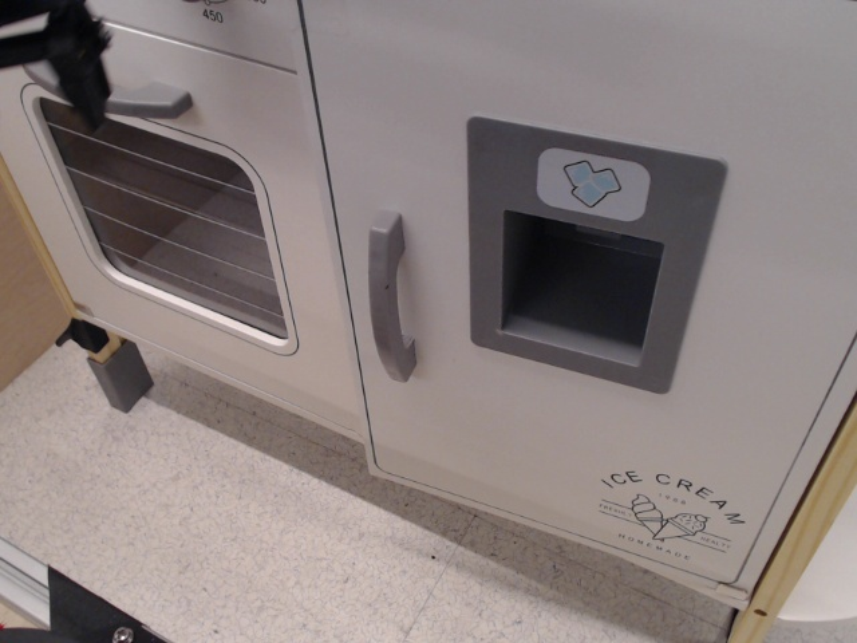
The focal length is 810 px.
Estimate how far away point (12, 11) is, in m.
0.33
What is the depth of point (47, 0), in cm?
32.9
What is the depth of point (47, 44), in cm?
34.3
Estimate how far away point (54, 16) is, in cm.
34.1
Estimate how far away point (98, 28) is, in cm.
34.5
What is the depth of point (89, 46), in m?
0.35
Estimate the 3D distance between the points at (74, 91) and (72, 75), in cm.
0.9
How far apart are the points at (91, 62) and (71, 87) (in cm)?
1.4
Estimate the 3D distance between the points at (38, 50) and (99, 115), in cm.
3.6
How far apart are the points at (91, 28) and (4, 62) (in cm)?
4.3
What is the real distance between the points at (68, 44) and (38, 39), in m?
0.02
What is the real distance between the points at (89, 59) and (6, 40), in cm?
3.5
